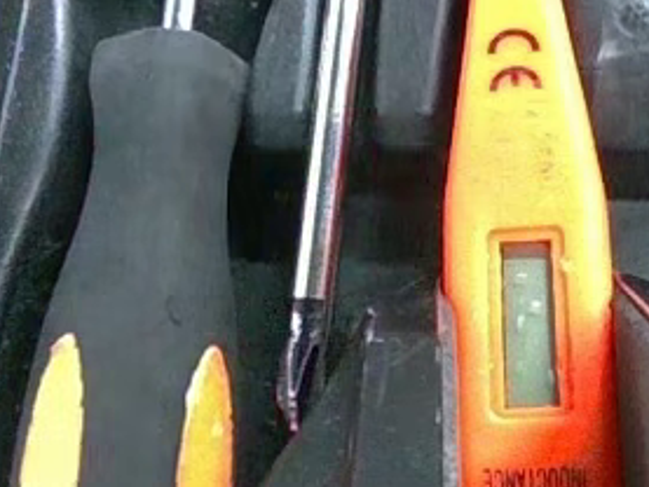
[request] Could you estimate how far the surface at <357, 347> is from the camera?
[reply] 82 millimetres
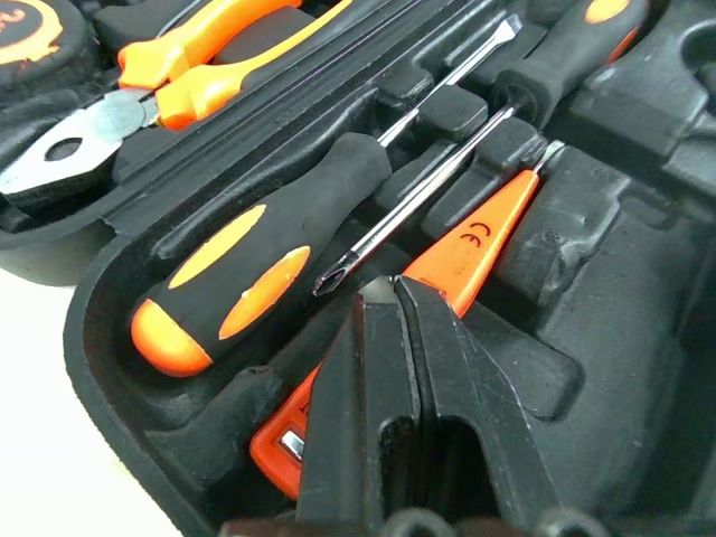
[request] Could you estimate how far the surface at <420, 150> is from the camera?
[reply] 136 millimetres
